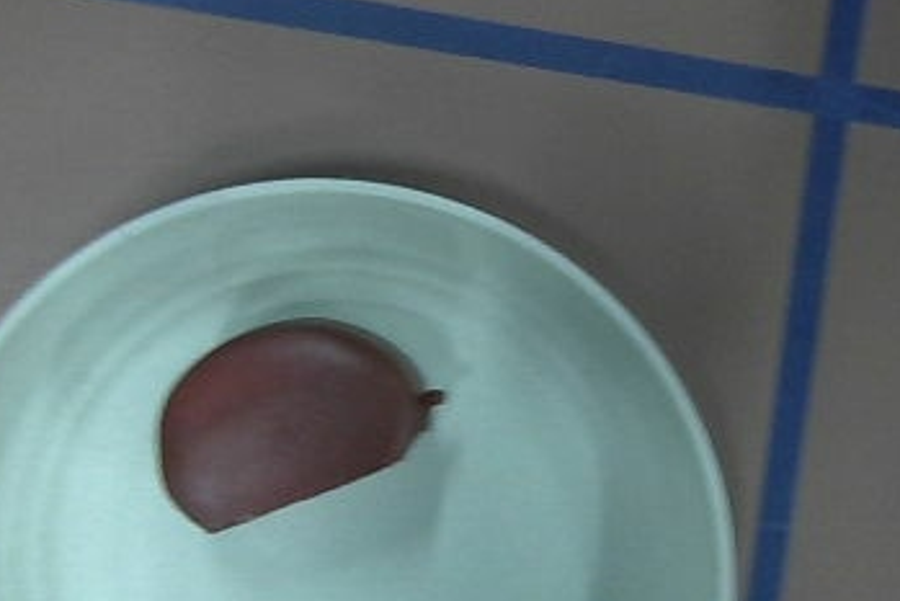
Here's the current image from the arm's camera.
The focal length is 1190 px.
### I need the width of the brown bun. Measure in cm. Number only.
4.2

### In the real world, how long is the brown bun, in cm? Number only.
6.3

